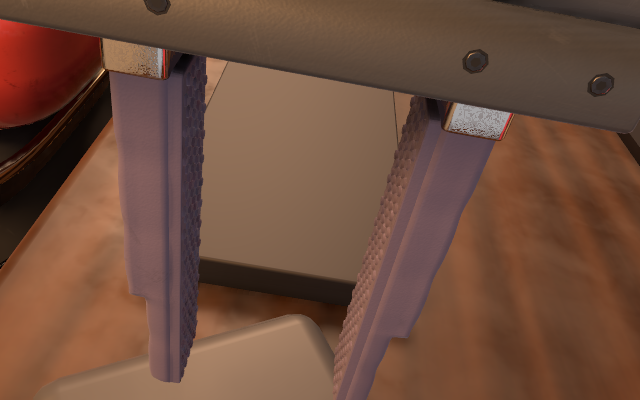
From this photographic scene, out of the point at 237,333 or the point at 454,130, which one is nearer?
the point at 454,130

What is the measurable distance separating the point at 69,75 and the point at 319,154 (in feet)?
0.837

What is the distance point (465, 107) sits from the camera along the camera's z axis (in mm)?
116

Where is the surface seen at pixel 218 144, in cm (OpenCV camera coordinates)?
(-7.5, -4.1, 40.1)

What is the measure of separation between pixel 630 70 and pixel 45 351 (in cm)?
28.0

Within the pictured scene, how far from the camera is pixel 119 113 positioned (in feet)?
0.407

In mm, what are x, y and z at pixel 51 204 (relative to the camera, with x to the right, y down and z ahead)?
(-176, 3, 357)

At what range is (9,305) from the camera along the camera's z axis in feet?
0.956

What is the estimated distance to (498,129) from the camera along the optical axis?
119 mm

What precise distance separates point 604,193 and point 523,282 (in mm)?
167

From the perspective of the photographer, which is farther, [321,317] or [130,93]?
[321,317]

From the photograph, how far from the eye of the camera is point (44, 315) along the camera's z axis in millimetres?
290

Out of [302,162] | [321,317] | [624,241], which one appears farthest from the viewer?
[624,241]

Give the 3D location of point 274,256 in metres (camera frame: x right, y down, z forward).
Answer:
(-0.027, 0.033, 0.322)

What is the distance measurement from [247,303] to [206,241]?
0.044 metres

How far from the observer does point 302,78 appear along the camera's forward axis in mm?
507

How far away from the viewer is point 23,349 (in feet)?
0.896

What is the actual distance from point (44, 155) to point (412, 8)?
22.72 inches

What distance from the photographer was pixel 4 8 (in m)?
0.100

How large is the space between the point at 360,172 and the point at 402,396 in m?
0.170

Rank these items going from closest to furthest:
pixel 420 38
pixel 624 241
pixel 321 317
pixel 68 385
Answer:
pixel 420 38
pixel 68 385
pixel 321 317
pixel 624 241

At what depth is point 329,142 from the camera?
1.408 feet
